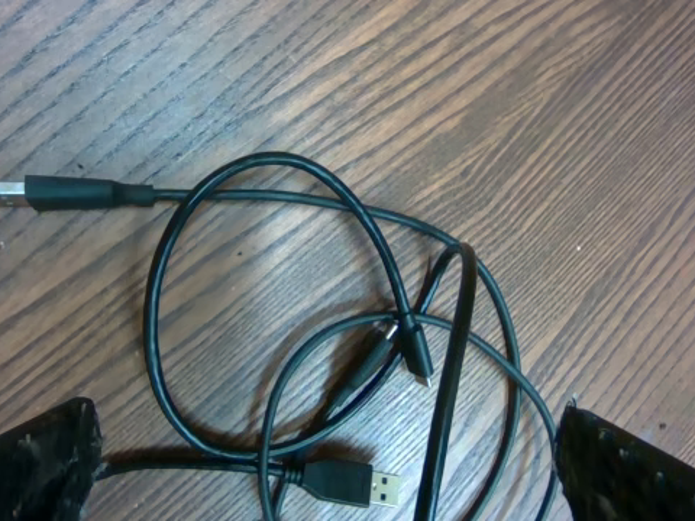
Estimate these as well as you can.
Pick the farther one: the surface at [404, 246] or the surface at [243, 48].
the surface at [404, 246]

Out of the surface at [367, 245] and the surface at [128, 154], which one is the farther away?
the surface at [367, 245]

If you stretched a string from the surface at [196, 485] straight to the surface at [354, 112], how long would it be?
about 15.8 cm

